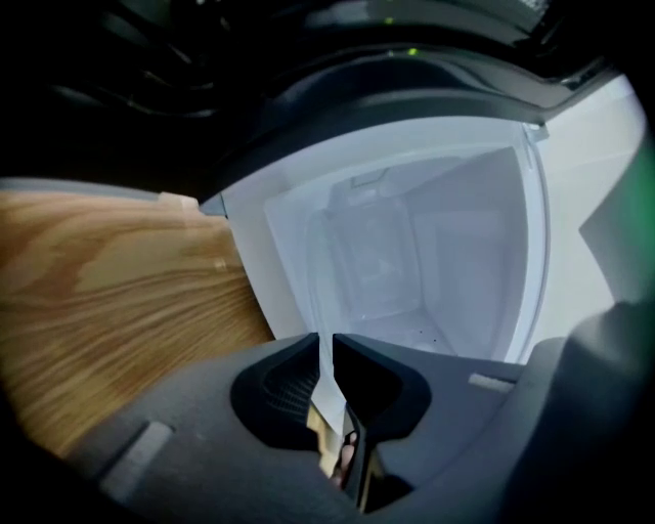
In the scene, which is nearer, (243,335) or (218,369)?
(218,369)

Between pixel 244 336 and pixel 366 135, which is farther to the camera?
pixel 244 336

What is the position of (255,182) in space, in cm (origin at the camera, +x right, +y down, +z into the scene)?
(-3.8, -4.0, 7.2)

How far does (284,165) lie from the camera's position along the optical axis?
6.7 cm

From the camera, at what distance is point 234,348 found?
83 mm

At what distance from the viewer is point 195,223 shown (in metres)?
0.075

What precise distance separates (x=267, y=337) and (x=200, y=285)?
0.069 m

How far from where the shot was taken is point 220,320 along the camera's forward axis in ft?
0.262

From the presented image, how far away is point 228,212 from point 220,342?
78 millimetres

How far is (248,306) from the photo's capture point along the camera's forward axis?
4.13 inches

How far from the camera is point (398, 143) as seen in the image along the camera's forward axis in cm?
5.9

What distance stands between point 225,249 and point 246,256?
27 millimetres

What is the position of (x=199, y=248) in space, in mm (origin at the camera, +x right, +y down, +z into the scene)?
(-77, -7, 76)

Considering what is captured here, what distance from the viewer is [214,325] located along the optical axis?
0.075 metres

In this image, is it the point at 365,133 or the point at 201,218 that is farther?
the point at 201,218

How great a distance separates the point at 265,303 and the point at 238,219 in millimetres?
52

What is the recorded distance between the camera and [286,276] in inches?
3.34

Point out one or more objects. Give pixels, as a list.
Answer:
- clear glass turntable plate (324, 385)
